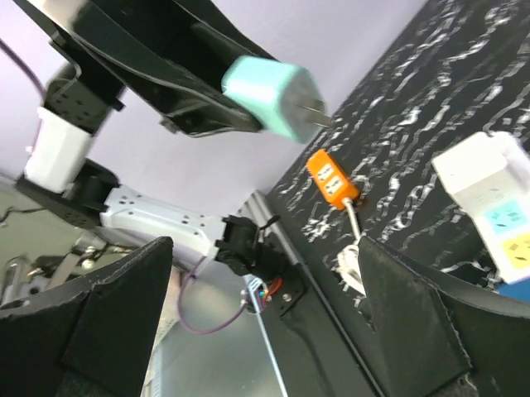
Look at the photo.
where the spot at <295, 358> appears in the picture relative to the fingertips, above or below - below
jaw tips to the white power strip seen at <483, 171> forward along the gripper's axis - 0.149 m
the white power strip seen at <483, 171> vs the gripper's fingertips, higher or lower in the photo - higher
